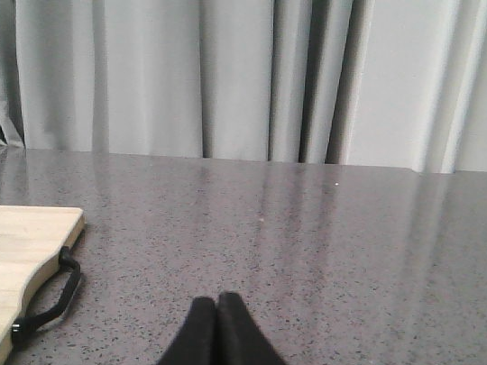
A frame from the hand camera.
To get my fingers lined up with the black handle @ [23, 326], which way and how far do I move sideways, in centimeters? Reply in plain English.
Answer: My estimate is 11.4cm to the left.
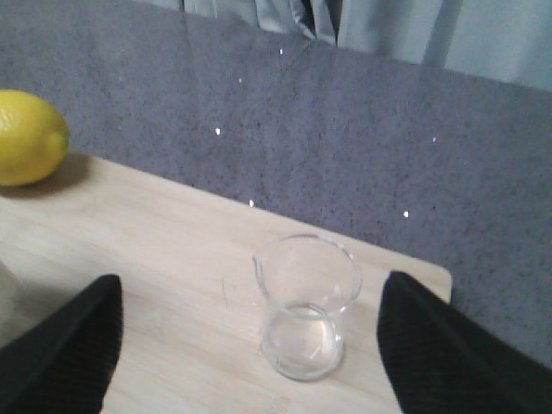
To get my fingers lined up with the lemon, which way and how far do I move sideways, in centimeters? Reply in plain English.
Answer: My estimate is 15.5cm to the left.
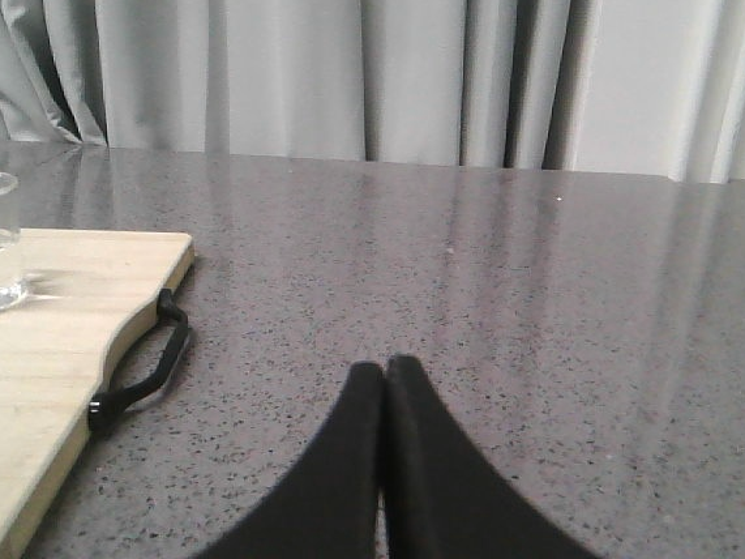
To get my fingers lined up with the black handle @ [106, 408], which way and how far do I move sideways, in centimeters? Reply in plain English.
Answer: My estimate is 11.4cm to the left.
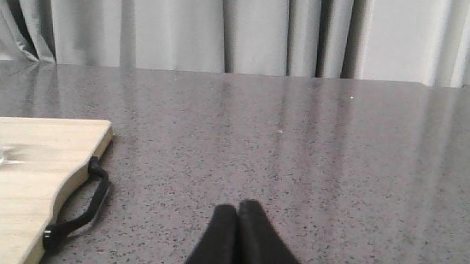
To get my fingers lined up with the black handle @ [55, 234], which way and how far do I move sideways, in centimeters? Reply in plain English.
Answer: My estimate is 11.4cm to the left.
